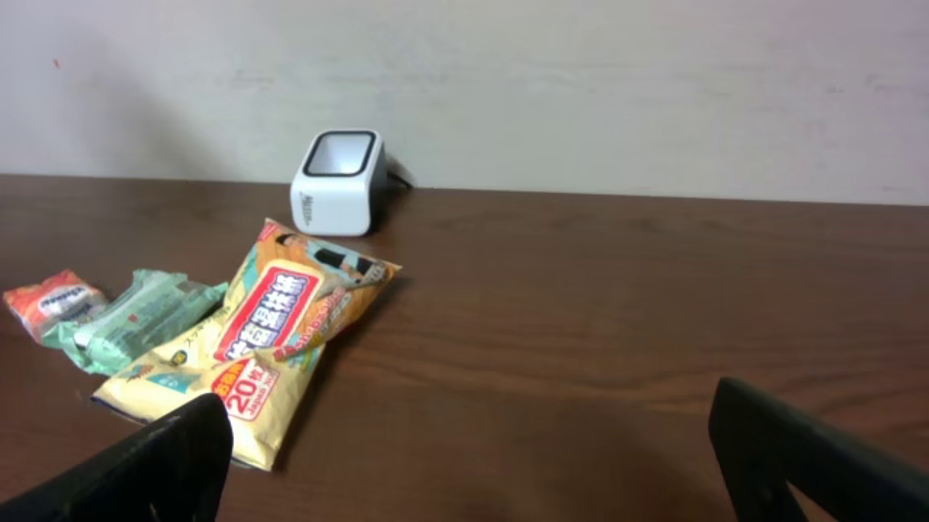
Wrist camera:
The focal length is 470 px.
* **lateral gap to the yellow bag at x=256, y=341:** left by 13.6 centimetres
* **gripper advance to level with the yellow bag at x=256, y=341:** 18.7 centimetres
